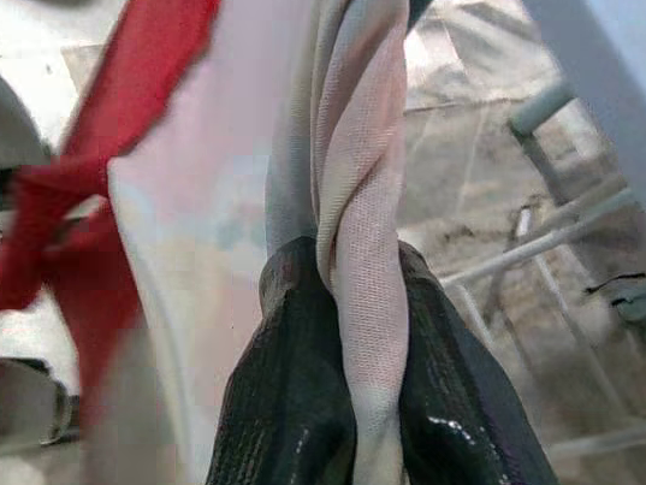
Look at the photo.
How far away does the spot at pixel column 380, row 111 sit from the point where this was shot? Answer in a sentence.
The distance between the lens and the spot at pixel column 380, row 111 is 6.5 centimetres.

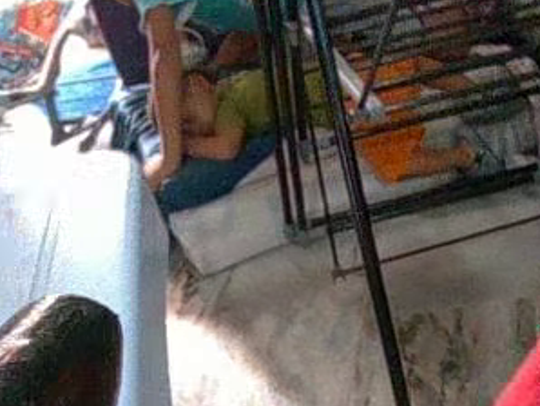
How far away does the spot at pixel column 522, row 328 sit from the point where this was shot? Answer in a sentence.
The distance between the lens and the spot at pixel column 522, row 328 is 120.4 centimetres.

